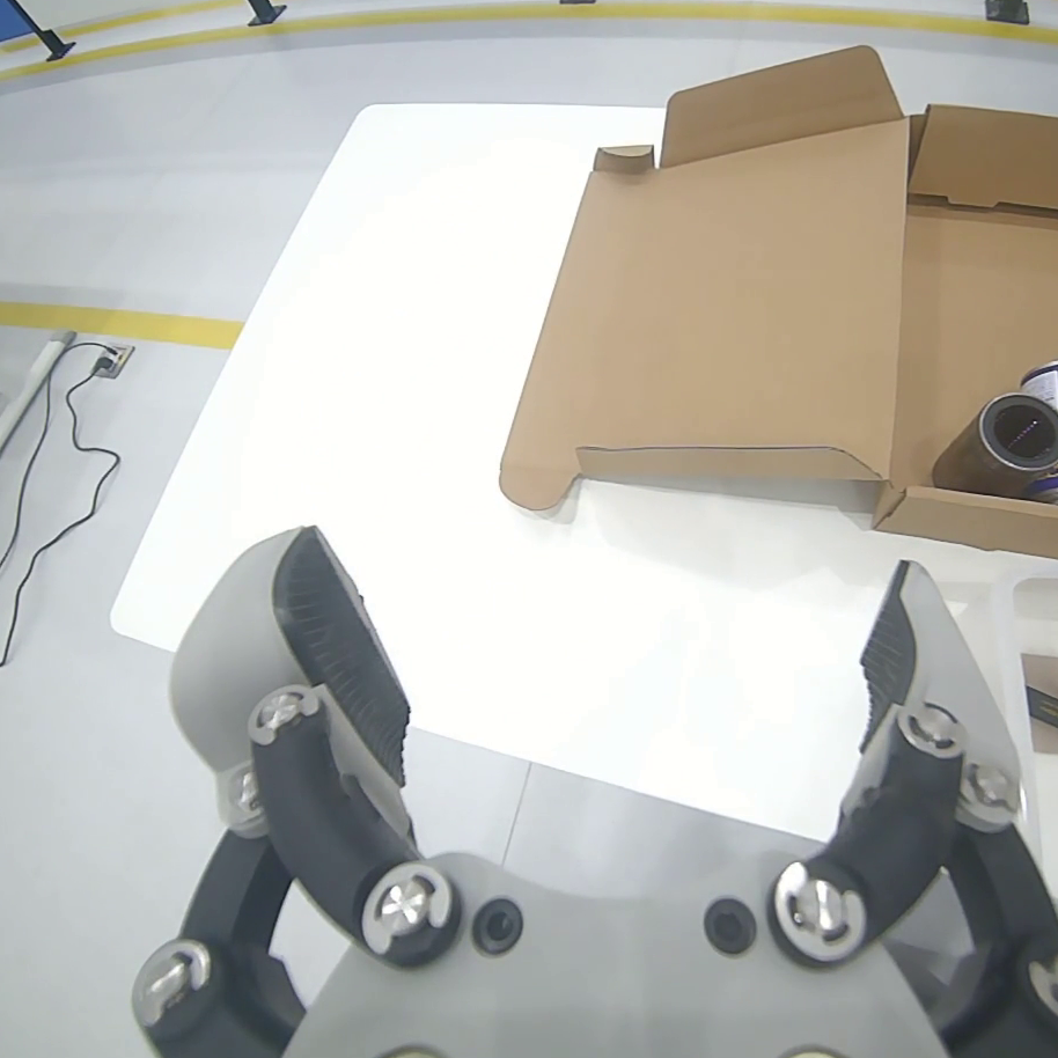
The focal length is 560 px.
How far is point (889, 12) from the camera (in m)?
1.703
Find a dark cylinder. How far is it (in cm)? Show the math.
Pixel: (1013, 440)
Opposite edges: (970, 422), (1030, 482)
Span in pixels = √((1030 - 970)² + (482 - 422)²) = 85 px
Actual span ≈ 4.6 cm
Depth = focal length × actual span / span in pixels = 560 × 4.6 / 85 = 30.3 cm
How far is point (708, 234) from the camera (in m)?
0.437
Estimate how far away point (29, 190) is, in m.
2.045
